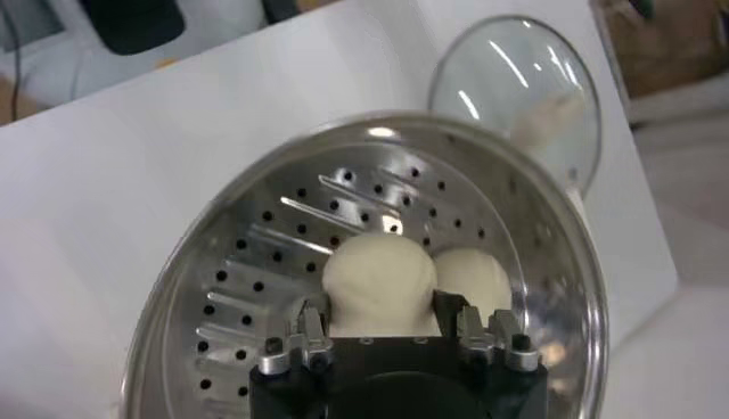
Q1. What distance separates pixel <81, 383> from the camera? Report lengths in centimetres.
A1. 34.0

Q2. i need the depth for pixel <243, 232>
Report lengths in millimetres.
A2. 244

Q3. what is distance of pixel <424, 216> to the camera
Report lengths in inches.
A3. 11.5

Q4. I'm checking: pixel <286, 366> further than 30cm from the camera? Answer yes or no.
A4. No.

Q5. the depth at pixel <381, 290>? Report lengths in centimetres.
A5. 23.0

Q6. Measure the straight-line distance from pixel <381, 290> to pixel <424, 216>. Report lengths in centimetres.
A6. 8.6

